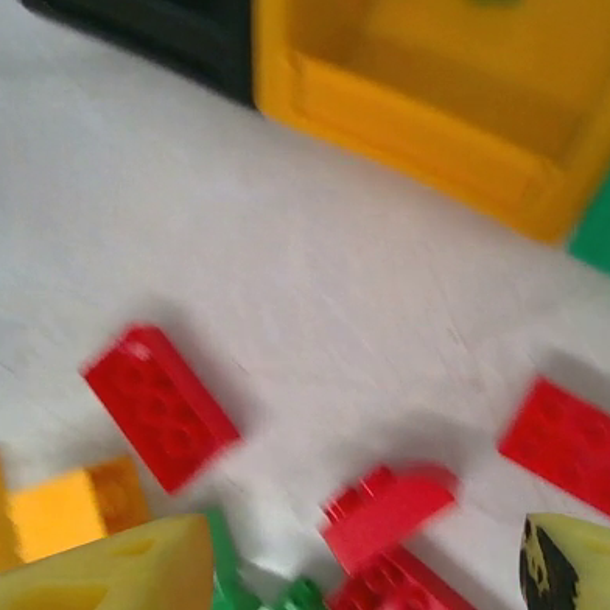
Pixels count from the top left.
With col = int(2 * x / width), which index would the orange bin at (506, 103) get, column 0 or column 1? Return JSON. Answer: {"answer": "column 1"}
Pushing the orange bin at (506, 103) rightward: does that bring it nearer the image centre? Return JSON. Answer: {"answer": "no"}
